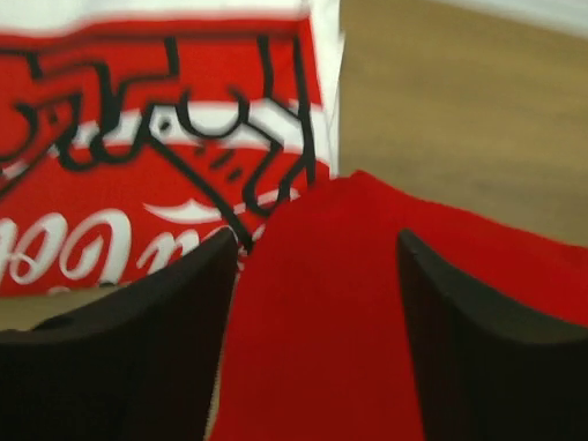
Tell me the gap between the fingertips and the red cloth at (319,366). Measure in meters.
approx. 0.111 m
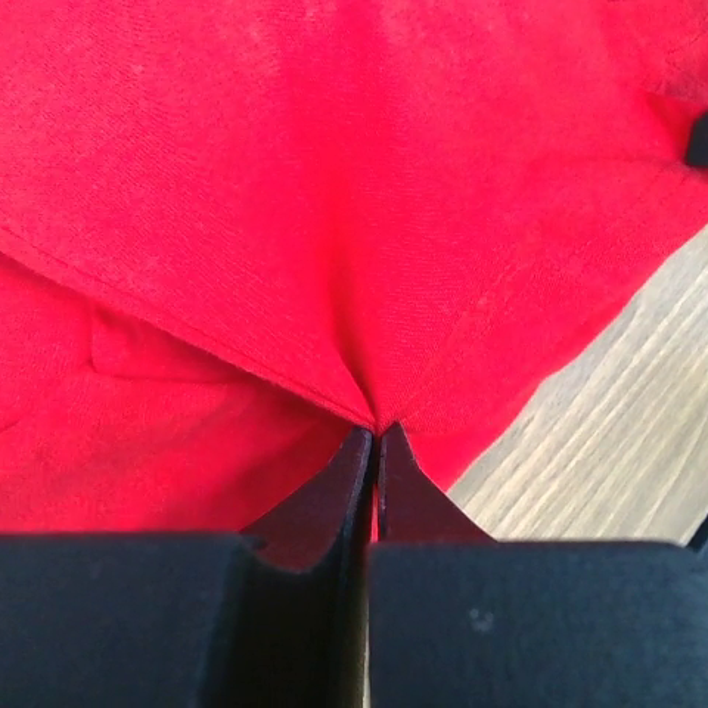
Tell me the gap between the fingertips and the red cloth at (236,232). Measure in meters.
approx. 0.060 m
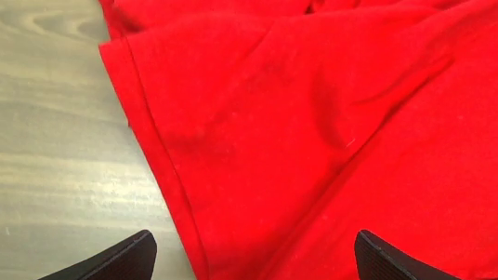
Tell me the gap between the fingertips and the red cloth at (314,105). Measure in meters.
approx. 0.140 m
